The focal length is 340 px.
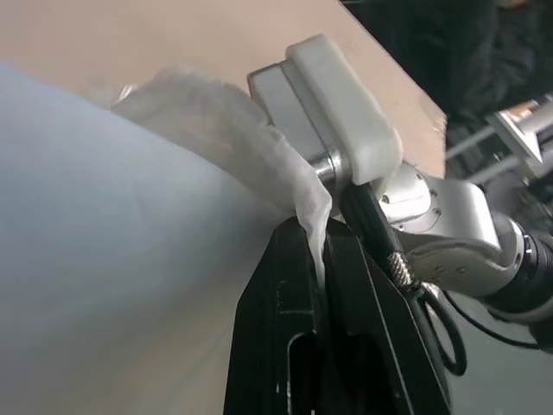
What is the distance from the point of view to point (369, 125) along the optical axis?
101 millimetres

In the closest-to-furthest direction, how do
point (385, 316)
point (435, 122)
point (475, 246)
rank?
point (385, 316)
point (475, 246)
point (435, 122)

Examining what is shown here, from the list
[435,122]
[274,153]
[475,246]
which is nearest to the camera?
[274,153]

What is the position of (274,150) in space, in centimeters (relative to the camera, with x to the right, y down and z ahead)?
(-0.1, -1.6, 9.4)

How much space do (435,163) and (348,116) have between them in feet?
1.38

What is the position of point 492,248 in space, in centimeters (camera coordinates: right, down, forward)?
(11.9, 2.2, 18.6)

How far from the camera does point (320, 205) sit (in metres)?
0.08

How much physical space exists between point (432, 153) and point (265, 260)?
480 millimetres

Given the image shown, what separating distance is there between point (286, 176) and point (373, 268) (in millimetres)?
34

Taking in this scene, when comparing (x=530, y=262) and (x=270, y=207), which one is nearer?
(x=270, y=207)

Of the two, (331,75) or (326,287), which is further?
(331,75)

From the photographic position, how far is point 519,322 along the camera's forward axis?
232 millimetres

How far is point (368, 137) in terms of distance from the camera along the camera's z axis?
0.10 meters

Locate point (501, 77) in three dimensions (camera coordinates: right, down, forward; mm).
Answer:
(572, -334, 855)

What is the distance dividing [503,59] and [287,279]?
1.05 metres

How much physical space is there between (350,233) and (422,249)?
0.13m

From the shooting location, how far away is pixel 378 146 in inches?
3.92

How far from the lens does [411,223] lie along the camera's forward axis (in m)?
0.18

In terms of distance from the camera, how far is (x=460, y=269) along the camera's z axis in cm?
19.6

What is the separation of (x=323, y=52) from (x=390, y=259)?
0.07 m

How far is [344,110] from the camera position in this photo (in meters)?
0.10

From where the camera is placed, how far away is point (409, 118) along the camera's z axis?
19.68 inches

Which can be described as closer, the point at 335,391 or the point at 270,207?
the point at 335,391
